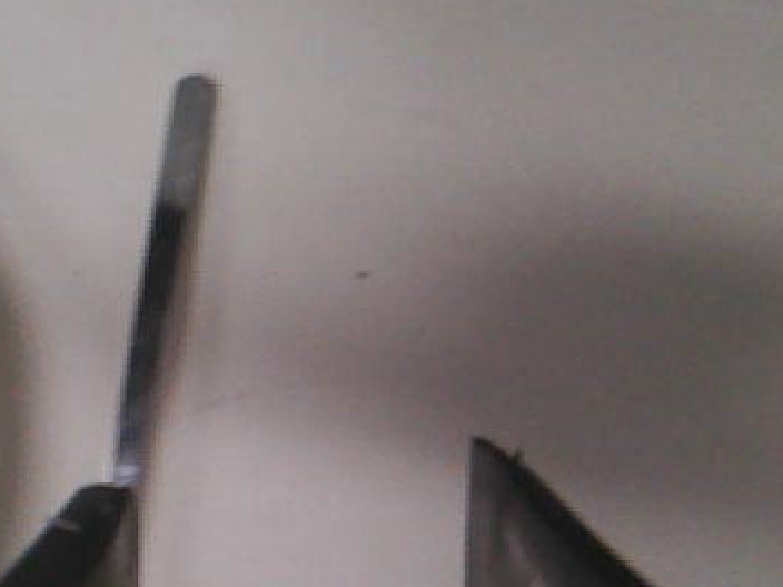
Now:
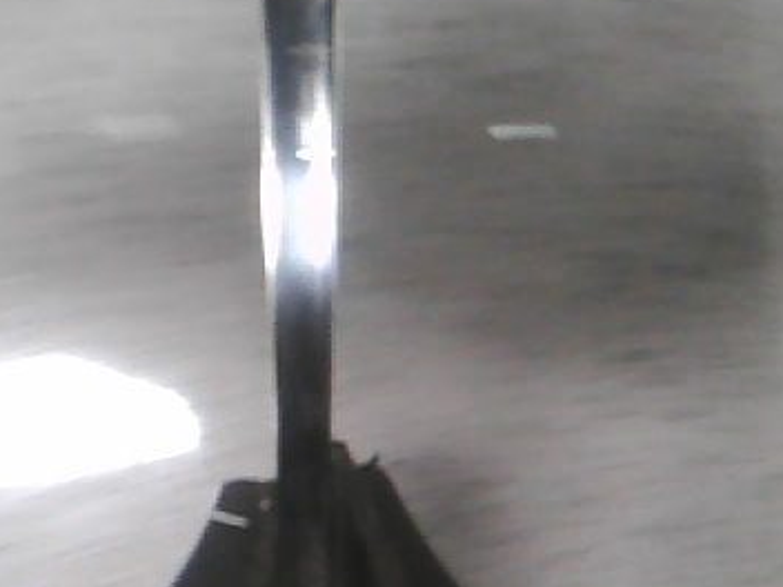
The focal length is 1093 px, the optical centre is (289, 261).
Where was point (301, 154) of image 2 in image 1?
moved
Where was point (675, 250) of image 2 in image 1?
out of view
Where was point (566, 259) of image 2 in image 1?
out of view
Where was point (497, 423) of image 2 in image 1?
out of view
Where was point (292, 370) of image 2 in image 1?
moved
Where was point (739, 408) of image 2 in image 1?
out of view
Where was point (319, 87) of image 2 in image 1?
moved
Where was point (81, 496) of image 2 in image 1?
out of view
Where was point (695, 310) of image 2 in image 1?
out of view
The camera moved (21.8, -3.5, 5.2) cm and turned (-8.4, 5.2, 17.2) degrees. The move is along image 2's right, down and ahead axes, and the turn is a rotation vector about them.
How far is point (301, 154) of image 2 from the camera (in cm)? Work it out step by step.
Same point in image 1: it moved, so can't triangulate
Depth ≈ 8.7 cm
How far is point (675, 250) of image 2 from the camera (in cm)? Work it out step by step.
Same point in image 1: out of view, so can't triangulate
Depth ≈ 19.8 cm
